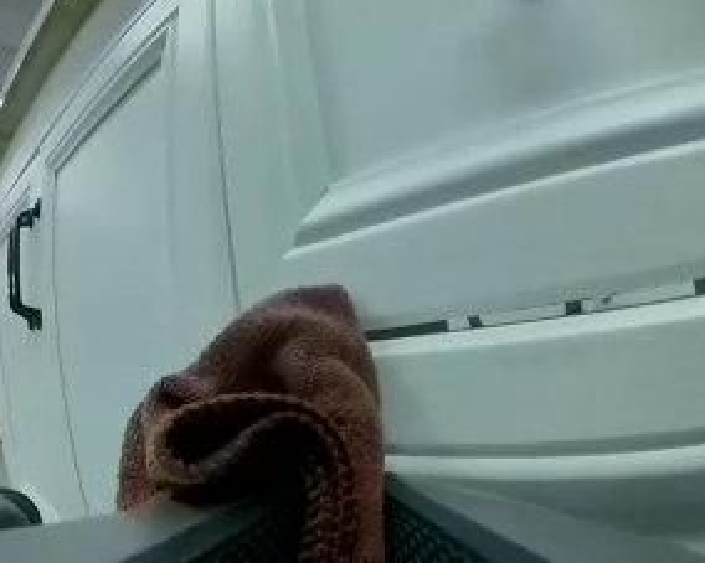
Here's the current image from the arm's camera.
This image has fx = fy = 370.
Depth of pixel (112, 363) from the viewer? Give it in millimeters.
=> 218 mm
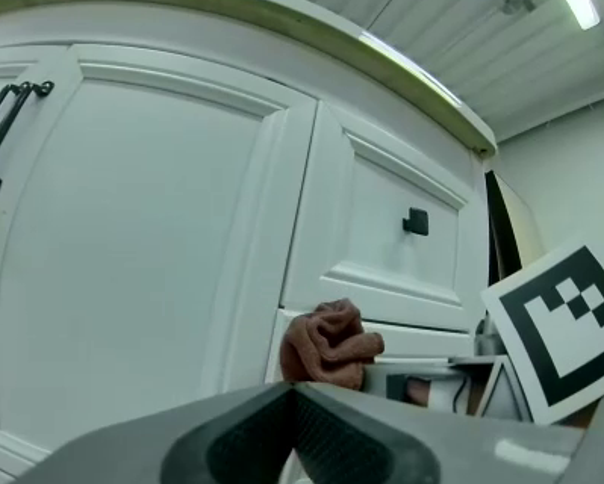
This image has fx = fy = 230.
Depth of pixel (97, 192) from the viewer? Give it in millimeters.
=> 145 mm
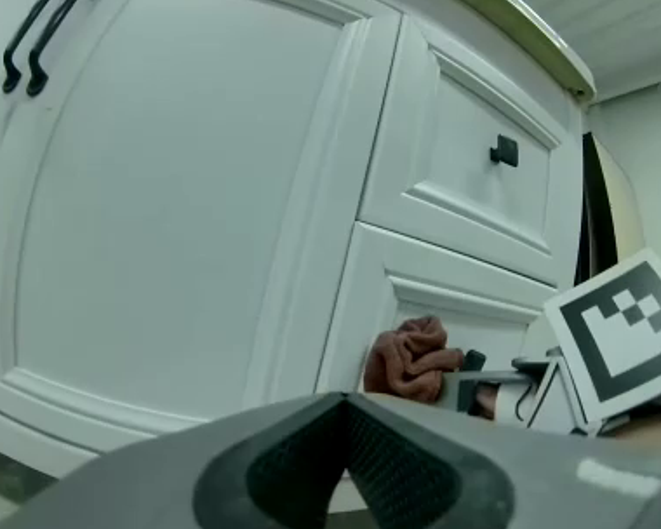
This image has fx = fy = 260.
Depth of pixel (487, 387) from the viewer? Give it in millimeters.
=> 133 mm
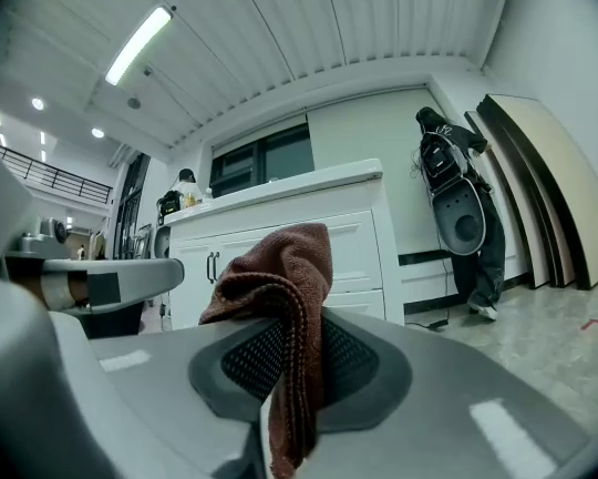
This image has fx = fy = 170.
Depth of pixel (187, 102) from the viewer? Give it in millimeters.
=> 1873 mm
